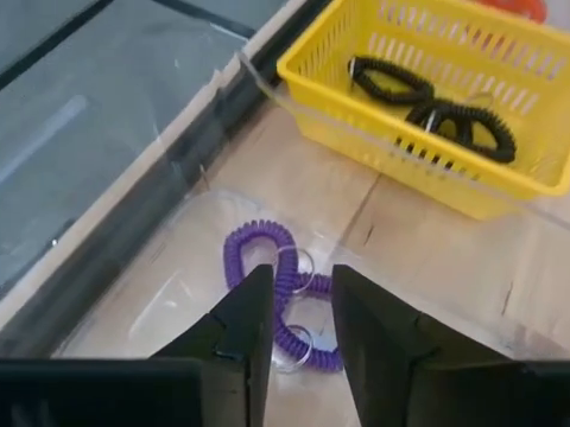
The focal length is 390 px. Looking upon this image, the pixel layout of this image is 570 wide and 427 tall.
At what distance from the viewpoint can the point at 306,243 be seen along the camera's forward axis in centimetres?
22.2

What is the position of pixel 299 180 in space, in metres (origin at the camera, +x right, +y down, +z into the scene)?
(0.009, -0.020, 0.242)

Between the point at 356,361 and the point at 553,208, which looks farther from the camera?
the point at 553,208

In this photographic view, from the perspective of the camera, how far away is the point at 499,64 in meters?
0.248

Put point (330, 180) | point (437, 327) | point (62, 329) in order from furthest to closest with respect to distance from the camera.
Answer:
point (330, 180) > point (62, 329) > point (437, 327)

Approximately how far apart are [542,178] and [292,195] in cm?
13.0

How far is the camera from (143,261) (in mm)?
215

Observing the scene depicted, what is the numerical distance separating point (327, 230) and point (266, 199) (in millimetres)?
41

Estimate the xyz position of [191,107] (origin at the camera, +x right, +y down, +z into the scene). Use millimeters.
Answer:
(-60, -68, 245)

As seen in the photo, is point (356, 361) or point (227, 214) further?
point (227, 214)

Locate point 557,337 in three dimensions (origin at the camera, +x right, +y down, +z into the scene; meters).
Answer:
(0.139, 0.063, 0.199)

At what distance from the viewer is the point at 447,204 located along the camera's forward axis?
0.233 meters

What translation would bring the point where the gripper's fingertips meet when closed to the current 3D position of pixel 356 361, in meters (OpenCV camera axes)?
(0.010, 0.012, -0.025)

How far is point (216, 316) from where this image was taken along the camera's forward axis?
0.072m

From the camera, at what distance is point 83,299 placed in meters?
0.199

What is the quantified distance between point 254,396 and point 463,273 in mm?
181

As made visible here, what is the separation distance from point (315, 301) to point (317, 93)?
110 mm

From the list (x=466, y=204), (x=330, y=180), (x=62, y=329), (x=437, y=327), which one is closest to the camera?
(x=437, y=327)

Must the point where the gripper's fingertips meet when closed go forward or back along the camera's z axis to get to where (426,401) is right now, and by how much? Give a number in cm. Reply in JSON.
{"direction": "back", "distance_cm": 5.3}

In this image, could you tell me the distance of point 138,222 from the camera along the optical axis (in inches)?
8.52

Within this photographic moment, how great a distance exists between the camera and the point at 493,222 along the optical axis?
23.0 centimetres

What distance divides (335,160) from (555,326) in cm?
15.0

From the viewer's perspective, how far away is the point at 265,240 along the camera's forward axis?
0.222m

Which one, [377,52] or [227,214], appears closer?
[227,214]

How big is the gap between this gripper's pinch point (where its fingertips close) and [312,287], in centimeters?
9.9

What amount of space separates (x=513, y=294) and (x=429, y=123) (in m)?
0.109

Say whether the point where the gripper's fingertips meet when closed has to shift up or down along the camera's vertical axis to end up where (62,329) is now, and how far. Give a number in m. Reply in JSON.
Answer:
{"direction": "down", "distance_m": 0.040}
